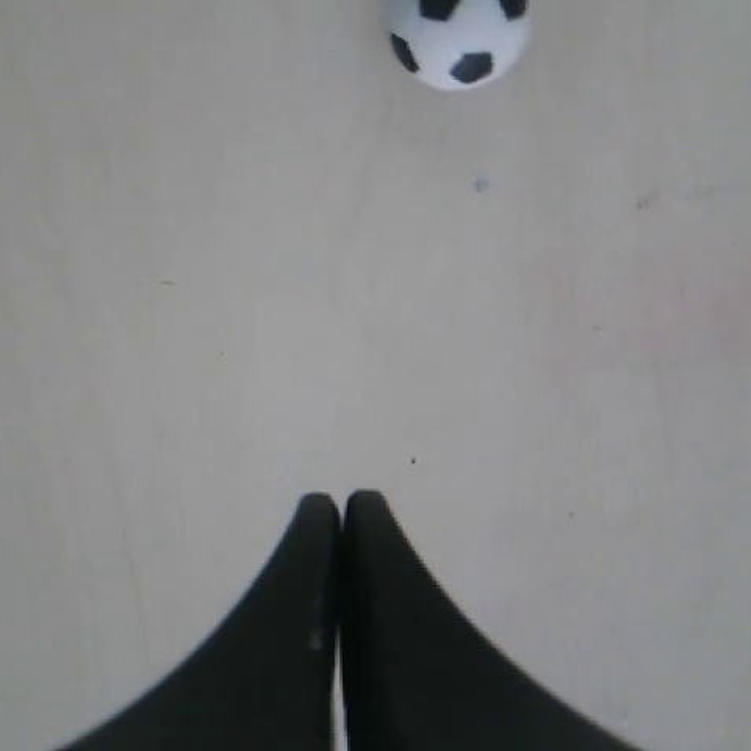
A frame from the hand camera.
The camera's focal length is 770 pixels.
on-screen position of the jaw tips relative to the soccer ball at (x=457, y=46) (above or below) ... below
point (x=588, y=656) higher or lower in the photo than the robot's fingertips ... lower
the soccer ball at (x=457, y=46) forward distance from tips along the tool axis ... 90 mm
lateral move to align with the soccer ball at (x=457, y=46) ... 26 mm right
